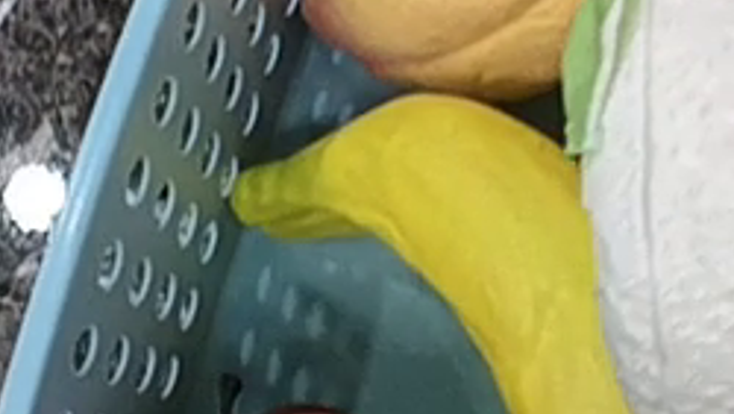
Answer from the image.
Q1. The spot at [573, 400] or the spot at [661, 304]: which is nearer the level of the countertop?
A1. the spot at [573, 400]

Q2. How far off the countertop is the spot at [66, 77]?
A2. ~0.0 inches

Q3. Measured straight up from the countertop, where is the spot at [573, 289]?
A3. ~2.8 inches

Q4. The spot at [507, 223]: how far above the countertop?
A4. ~2.6 inches

